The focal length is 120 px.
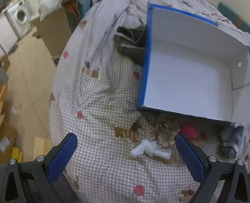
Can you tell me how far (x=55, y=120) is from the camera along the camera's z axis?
279mm

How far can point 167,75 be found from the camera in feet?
0.977

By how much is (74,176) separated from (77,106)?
172 millimetres

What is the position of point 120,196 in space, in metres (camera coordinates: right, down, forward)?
(-0.009, 0.188, 0.174)

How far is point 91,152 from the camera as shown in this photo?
225 mm

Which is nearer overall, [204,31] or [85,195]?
[85,195]

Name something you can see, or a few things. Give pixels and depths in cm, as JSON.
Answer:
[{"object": "small white rolled sock", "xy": [152, 150], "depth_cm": 21.5}]

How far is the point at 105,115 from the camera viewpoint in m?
0.266

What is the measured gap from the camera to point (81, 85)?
30.5 cm

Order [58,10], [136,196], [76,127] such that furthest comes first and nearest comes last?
[58,10] → [76,127] → [136,196]

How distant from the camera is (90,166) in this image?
0.203 meters

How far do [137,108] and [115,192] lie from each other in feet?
0.643

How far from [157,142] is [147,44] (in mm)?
200

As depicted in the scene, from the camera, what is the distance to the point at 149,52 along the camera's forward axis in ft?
0.611

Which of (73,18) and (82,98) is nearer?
(82,98)

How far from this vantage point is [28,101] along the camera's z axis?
0.863 metres

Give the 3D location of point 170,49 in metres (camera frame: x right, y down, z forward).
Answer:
(0.135, -0.155, 0.307)

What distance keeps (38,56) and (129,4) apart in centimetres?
129.4
